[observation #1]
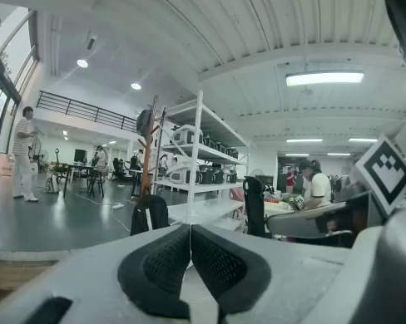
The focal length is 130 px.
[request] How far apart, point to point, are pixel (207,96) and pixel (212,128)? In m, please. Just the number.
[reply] 1.21
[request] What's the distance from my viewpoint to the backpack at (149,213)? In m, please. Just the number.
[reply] 0.78
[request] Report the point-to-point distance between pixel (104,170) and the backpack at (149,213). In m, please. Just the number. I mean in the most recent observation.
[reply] 2.97
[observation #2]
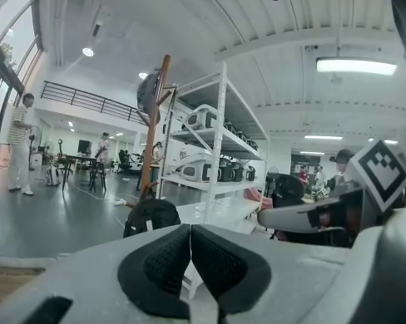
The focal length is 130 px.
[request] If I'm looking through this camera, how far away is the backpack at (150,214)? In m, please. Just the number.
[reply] 0.49
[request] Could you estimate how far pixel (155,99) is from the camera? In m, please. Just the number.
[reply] 0.53
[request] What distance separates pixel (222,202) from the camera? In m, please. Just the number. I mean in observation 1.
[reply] 2.39
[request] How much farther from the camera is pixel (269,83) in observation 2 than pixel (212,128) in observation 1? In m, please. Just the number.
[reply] 0.29
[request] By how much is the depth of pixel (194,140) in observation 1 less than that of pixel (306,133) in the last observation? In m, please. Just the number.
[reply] 2.82
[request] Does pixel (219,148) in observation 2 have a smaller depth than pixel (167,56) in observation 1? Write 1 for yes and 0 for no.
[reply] 1
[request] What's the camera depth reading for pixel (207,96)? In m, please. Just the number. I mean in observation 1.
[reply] 2.64
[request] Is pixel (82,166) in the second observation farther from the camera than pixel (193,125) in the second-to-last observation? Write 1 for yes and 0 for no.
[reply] 1
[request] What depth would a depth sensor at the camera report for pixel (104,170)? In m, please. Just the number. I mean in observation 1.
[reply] 2.74
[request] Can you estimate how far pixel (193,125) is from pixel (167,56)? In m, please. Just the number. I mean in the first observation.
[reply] 1.14
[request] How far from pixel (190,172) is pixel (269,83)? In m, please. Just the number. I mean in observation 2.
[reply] 2.51
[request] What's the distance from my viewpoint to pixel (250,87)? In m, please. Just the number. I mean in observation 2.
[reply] 2.43
